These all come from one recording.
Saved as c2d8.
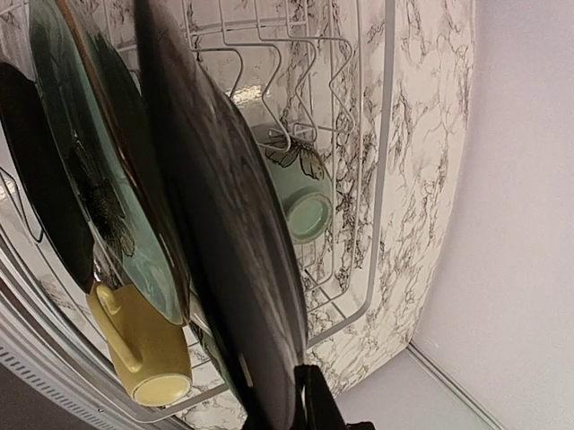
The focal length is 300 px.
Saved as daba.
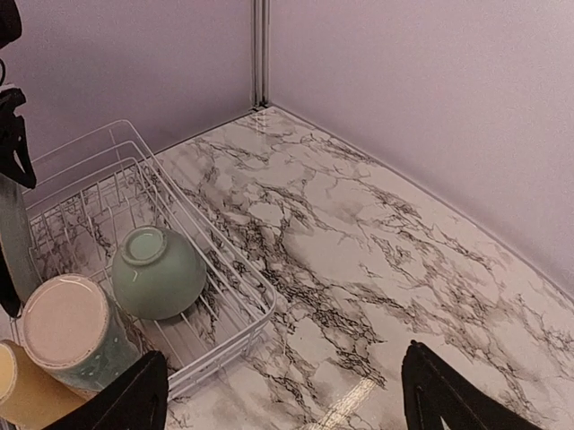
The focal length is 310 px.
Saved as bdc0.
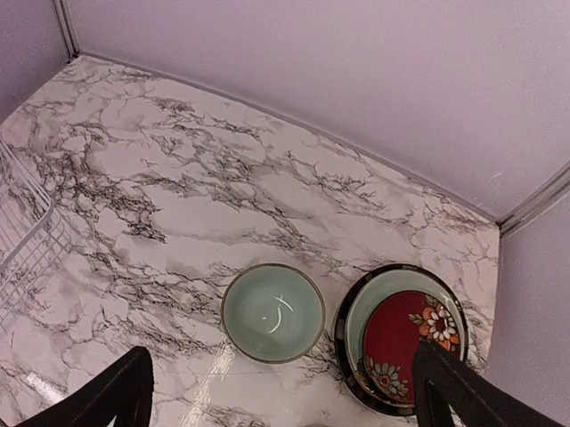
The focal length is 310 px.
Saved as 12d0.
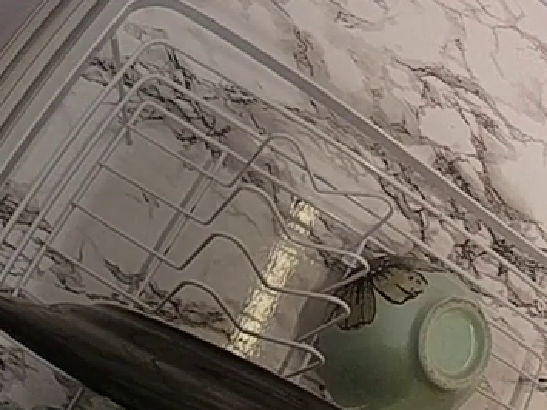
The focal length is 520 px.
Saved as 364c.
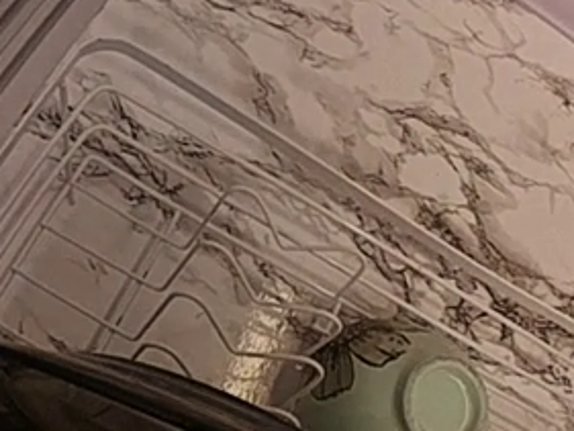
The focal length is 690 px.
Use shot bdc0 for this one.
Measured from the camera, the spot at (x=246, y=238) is forty-five centimetres away.
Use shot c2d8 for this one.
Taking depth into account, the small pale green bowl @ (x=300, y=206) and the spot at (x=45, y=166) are twenty centimetres apart.
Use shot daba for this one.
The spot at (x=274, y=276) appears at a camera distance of thirty-eight centimetres.
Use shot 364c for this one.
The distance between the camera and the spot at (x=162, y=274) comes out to forty centimetres.
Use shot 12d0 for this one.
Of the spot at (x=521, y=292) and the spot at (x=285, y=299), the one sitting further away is the spot at (x=521, y=292).
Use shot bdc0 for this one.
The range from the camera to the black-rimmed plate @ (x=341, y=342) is thirty-six centimetres.
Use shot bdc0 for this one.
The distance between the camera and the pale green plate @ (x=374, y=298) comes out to thirty-nine centimetres.
